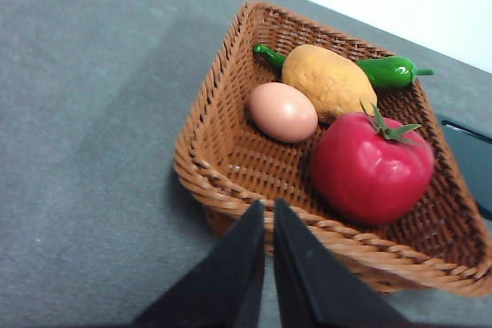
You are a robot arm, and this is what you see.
1. If only the right half of the picture were kept, would the green pepper at (386, 72) be cropped out?
no
2. To get the green pepper at (386, 72) closer to the gripper, should someone slide it left or right in the camera image?
left
3. If the tomato at (372, 176) gets towed away from the middle of the image, which side goes last, right or left?
left
4. Seen from the camera, would moving leftward make the gripper's sideways miss of the tomato at (372, 176) worse?
yes
5. If something struck the basket at (437, 247) on its left as seen in the photo, would the basket at (437, 247) move toward the edge or the middle of the frame?
the edge
6. For a grab at the centre of this view, which way should the robot correct to get the basket at (437, 247), left or right?
right
